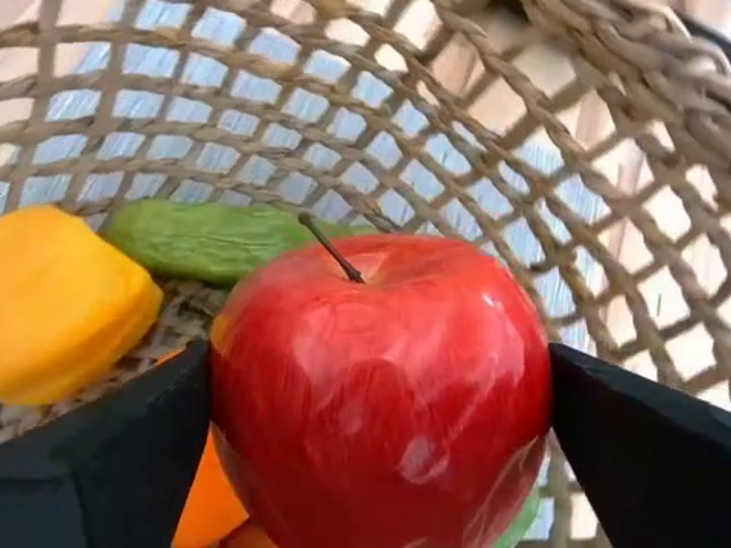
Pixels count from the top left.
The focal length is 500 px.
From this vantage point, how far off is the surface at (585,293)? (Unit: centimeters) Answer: Depth: 21.4cm.
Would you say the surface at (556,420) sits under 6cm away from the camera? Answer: nope
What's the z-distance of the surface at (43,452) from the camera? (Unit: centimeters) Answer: Estimated at 5.8cm.
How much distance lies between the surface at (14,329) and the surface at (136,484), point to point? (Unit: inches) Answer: Roughly 4.9in.
